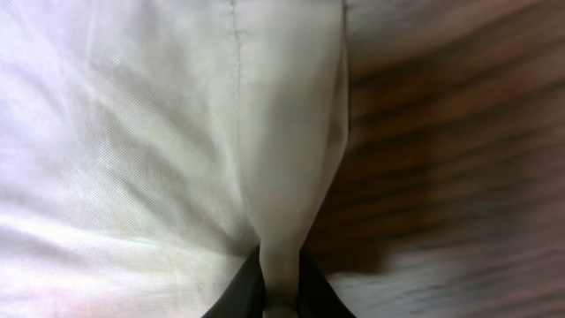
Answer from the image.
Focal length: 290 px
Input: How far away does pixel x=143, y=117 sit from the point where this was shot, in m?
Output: 0.096 meters
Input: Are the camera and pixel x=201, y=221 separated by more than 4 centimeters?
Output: yep
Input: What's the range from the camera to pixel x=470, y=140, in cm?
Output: 7.5 centimeters
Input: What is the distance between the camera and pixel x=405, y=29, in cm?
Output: 7.2 centimeters
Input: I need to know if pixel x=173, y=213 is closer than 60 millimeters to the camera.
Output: nope
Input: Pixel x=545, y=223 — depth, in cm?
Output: 7.6 centimeters
